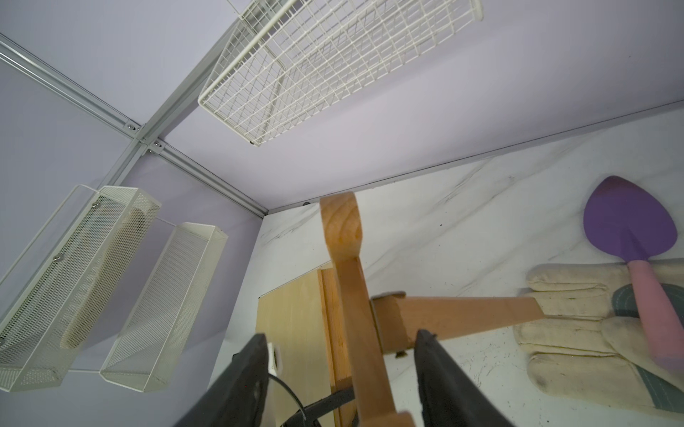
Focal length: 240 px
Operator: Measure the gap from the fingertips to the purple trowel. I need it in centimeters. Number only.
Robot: 40.7
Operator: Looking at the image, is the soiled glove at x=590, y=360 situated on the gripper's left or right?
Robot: right
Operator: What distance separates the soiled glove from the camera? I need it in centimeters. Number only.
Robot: 26.0
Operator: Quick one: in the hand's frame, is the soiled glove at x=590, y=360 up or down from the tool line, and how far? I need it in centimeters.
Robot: 16.6 down
